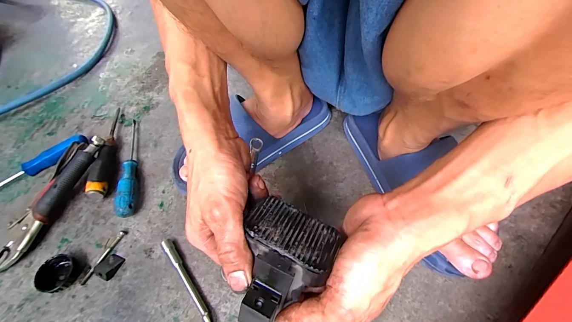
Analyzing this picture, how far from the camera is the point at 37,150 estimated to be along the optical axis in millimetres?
495

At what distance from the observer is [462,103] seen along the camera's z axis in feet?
0.63

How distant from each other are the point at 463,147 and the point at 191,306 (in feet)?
1.10

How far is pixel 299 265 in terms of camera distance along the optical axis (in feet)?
0.66

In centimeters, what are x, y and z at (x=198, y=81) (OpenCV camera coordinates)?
(-8.3, -7.6, 25.6)

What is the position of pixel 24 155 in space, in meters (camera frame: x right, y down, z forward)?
(-0.465, -0.009, 0.481)

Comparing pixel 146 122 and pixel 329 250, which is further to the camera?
pixel 146 122

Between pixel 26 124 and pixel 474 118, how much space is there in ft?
2.39

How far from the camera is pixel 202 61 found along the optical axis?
10.57 inches

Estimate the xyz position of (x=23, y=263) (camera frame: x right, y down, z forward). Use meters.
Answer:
(-0.353, 0.137, 0.364)

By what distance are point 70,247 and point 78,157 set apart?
0.447ft

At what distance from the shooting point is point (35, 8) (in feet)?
2.75

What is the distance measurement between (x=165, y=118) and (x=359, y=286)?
1.536 ft

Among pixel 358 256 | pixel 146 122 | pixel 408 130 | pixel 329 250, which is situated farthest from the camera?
pixel 146 122

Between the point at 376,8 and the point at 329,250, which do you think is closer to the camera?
the point at 376,8

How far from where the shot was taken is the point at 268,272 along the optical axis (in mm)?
200

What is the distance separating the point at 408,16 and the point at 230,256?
0.626 feet

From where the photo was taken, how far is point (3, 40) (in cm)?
71.2

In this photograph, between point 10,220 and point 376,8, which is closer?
point 376,8

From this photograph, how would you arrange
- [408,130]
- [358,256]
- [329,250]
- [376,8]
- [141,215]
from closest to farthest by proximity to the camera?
[376,8]
[358,256]
[329,250]
[408,130]
[141,215]

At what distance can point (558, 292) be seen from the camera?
0.775ft

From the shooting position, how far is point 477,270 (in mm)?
294

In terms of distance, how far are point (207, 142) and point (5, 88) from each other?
688 mm
